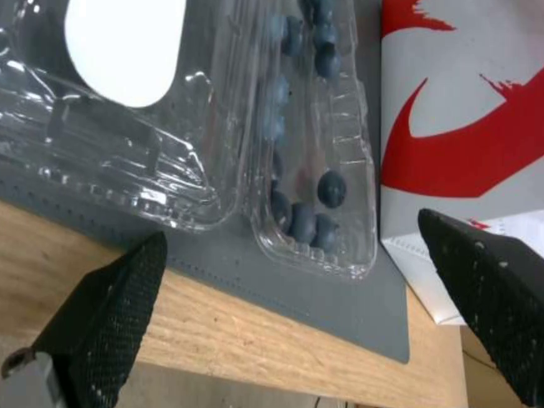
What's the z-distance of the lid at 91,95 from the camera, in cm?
10.1 centimetres from the camera.
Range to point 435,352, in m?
Looks like 0.389 metres.
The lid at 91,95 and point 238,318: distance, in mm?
Roughly 97 millimetres.
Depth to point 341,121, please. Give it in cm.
The camera is 21.0 centimetres from point 341,121.
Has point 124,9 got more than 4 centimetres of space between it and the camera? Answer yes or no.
yes
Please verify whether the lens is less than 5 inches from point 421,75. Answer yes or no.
no
